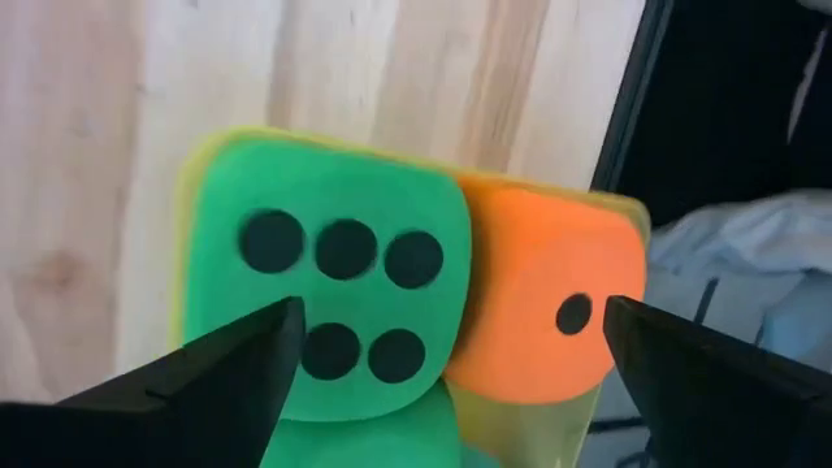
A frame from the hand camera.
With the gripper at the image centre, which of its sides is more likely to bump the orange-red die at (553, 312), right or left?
Right
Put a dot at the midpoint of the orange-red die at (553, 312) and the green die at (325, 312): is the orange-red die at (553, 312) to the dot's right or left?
Right
